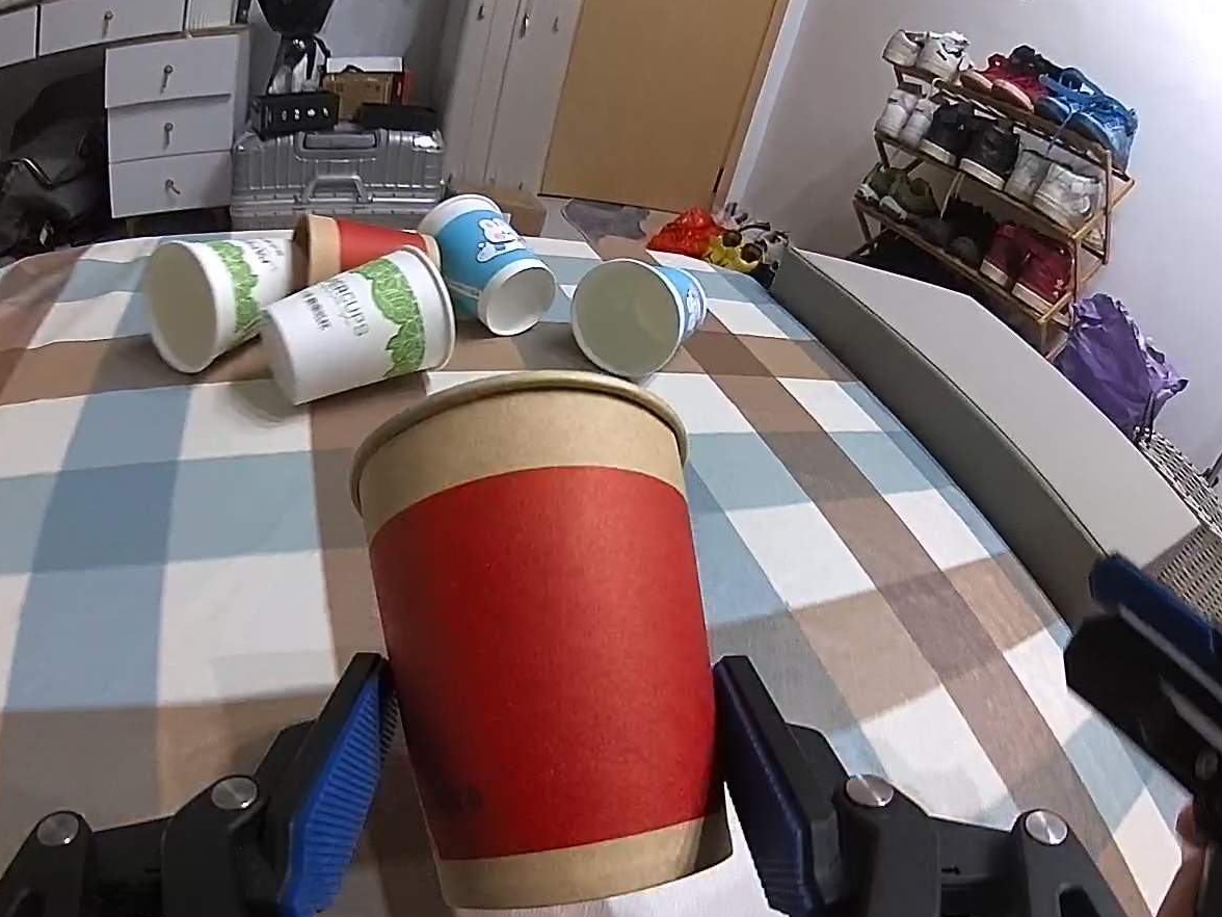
The width across the red paper cup at (x=525, y=508) works out to 53 mm.
The red paper cup at (x=525, y=508) and the plaid cloth at (x=74, y=570) differ in depth, and the closer of them is the red paper cup.
